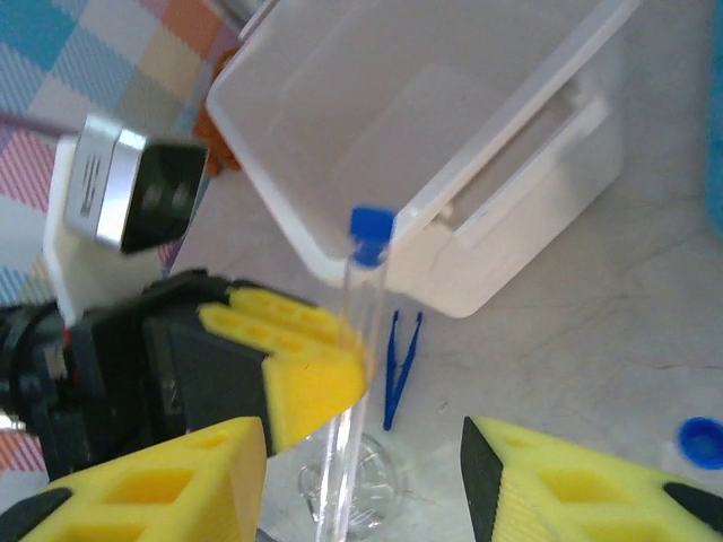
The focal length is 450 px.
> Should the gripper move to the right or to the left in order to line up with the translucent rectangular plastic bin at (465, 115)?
right
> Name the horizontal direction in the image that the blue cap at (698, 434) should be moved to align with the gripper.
left
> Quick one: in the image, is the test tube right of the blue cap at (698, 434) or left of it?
left
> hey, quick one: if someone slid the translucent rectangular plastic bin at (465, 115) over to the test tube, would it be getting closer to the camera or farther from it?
closer
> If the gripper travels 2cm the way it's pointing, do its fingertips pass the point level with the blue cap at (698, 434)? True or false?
False
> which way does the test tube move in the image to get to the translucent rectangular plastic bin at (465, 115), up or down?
up
